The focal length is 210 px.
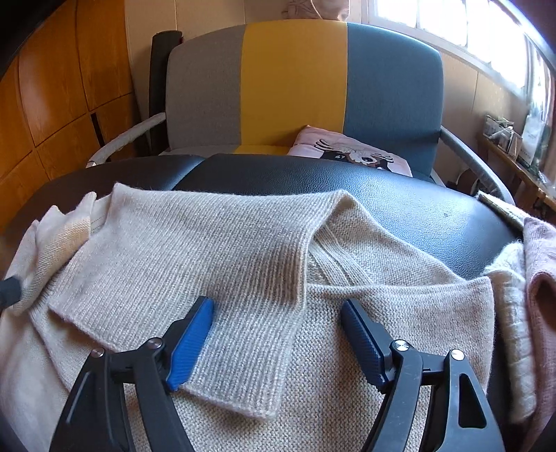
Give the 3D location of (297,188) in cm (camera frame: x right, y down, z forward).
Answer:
(2.3, -5.7, 21.7)

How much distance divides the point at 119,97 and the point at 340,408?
1463mm

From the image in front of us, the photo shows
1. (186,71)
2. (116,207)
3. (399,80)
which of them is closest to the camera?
(116,207)

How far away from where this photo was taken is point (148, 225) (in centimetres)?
14.8

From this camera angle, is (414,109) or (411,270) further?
(414,109)

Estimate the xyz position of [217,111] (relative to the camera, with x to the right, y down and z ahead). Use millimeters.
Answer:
(-212, -487, 659)

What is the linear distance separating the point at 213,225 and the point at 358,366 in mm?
126

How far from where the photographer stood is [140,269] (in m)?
0.124

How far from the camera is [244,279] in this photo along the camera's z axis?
121mm

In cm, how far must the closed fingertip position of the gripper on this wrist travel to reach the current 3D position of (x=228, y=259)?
4.1

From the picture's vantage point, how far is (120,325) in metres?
0.097

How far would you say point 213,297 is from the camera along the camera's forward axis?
114mm

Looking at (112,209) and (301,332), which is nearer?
(301,332)

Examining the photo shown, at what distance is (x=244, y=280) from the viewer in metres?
0.120

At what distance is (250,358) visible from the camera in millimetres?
94

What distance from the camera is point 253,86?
57.3 centimetres

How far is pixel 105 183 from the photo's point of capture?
11.03 inches

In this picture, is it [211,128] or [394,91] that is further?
[211,128]

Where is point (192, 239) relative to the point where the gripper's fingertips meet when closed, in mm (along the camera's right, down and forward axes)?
(-59, -40, 12)

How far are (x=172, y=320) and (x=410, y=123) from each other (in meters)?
0.746

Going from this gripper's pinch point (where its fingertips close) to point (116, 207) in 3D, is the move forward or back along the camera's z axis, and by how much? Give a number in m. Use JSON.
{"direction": "forward", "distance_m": 0.035}

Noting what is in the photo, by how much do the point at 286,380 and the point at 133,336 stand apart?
3.41 inches

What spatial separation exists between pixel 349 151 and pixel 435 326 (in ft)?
1.874

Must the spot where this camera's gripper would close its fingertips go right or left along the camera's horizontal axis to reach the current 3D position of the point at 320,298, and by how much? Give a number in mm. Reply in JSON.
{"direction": "right", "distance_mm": 24}

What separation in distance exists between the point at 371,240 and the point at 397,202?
0.086m

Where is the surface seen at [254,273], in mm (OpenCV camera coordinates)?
(-12, 17, 122)

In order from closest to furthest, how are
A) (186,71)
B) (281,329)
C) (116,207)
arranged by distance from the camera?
1. (281,329)
2. (116,207)
3. (186,71)
